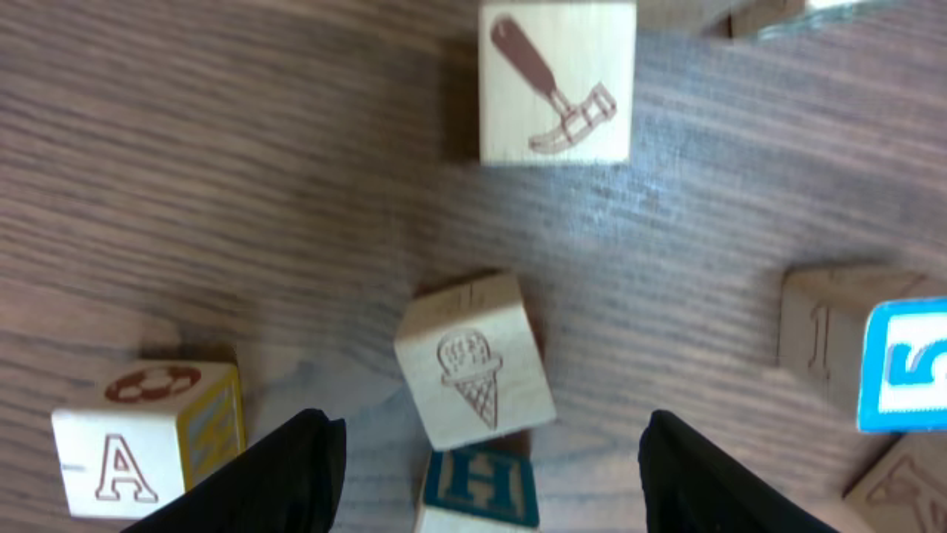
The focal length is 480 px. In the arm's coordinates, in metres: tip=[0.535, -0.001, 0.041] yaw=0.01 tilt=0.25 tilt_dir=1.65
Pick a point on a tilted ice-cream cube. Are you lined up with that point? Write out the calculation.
Tilted ice-cream cube: pixel (471, 370)
Spot straight below the gripper: (472, 407)
Error right in the image ≈ -0.001 m
Error up in the image ≈ 0.009 m
Image right, in the arm's axes = (cos(yaw), sin(yaw)) = (cos(0.01), sin(0.01)) = (1.000, 0.010)
Image up, in the arm's axes = (-sin(yaw), cos(yaw)) = (-0.010, 1.000)
Move = error right × image right + error up × image up = -0.001 × (1.000, 0.010) + 0.009 × (-0.010, 1.000) = (-0.001, 0.009) m
Target = tip + move = (0.535, -0.001) + (-0.001, 0.009) = (0.534, 0.008) m
Distance to move = √((-0.001)² + 0.009²) = 0.009 m
Lined up (within 0.02 m)? 0.009 < 0.02, so yes
